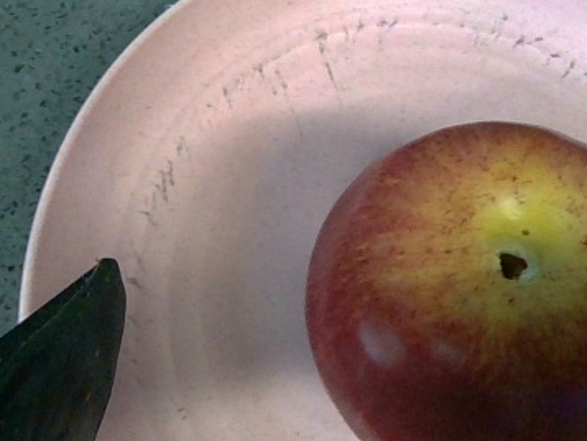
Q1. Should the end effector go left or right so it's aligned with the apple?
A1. right

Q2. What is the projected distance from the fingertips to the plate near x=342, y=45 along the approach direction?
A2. 125 mm

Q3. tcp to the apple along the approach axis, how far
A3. 12 mm

